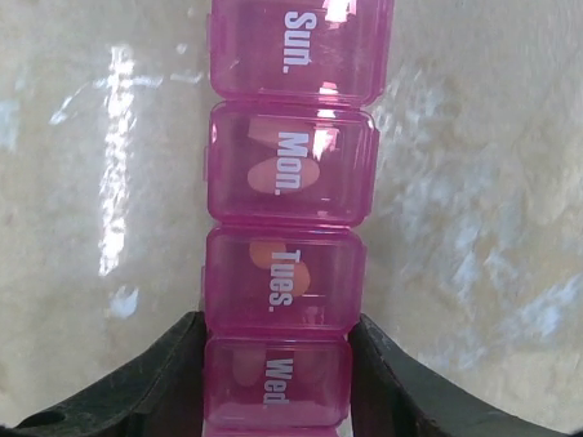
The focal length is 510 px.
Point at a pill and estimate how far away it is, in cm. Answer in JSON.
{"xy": [286, 174], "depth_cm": 11.9}
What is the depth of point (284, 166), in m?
0.118
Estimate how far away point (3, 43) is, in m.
0.130
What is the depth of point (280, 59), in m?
0.112
